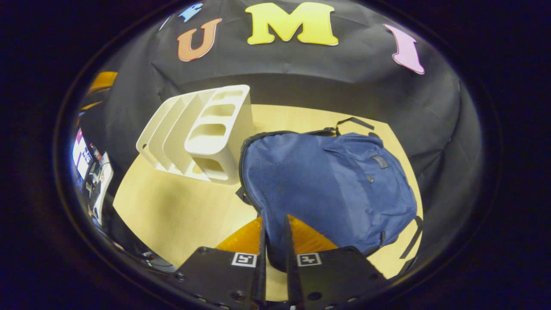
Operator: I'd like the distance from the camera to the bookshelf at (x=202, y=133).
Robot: about 30.8 centimeters
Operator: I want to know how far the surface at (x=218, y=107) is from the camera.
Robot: about 34.4 centimeters
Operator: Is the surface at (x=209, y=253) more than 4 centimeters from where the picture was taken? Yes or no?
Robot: yes
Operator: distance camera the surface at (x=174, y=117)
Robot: about 41.5 centimeters
